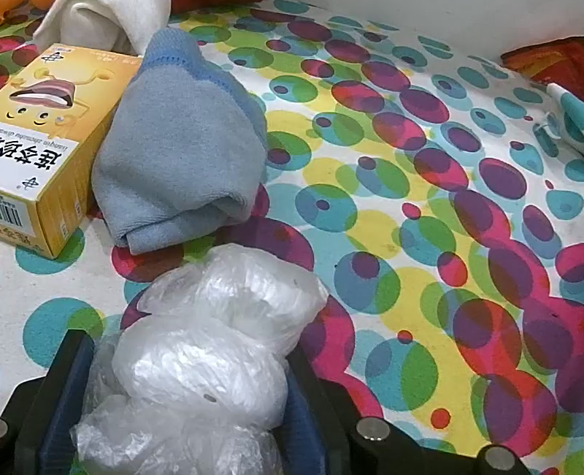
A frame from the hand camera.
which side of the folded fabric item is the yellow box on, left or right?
left
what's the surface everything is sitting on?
a white cloth with colorful dots
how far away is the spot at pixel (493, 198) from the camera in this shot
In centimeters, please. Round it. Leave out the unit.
20
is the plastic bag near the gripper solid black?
No, the plastic bag is whitish and translucent.
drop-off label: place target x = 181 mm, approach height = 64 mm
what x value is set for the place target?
The place target x is 181 mm.
